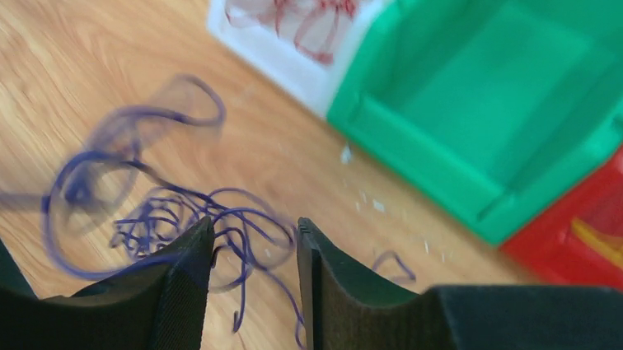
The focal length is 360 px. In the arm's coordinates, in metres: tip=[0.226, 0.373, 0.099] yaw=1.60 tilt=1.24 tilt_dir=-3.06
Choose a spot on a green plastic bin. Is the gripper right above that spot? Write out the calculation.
Green plastic bin: at (480, 92)
Going straight down, the gripper lands at: (284, 259)
Gap right in the picture ~ 0.139 m
Gap up in the picture ~ 0.109 m
Picture right, in the arm's axes = (cos(yaw), sin(yaw)) = (cos(1.60), sin(1.60)) = (-0.029, 1.000)
Picture up, in the arm's axes = (-sin(yaw), cos(yaw)) = (-1.000, -0.029)
Move = gap right * picture right + gap up * picture up = 0.139 * (-0.029, 1.000) + 0.109 * (-1.000, -0.029) = (-0.113, 0.136) m
Goal = tip + move = (0.226, 0.373) + (-0.113, 0.136) = (0.113, 0.509) m
Distance to move = sqrt((-0.113)**2 + 0.136**2) = 0.177 m
Lined up (within 0.02 m)? 0.177 >= 0.02, so no
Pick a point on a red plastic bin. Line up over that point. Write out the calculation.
Red plastic bin: at (568, 245)
Going straight down, the gripper lands at: (284, 259)
Gap right in the picture ~ 0.139 m
Gap up in the picture ~ -0.005 m, ignoring height (the point only appears above the landing spot because of the viewpoint)
Picture right, in the arm's axes = (cos(yaw), sin(yaw)) = (cos(1.60), sin(1.60)) = (-0.029, 1.000)
Picture up, in the arm's axes = (-sin(yaw), cos(yaw)) = (-1.000, -0.029)
Move = gap right * picture right + gap up * picture up = 0.139 * (-0.029, 1.000) + (-0.005) * (-1.000, -0.029) = (0.001, 0.139) m
Goal = tip + move = (0.226, 0.373) + (0.001, 0.139) = (0.227, 0.512) m
Distance to move = sqrt(0.001**2 + 0.139**2) = 0.139 m
Already lined up (within 0.02 m)? 0.139 >= 0.02, so no
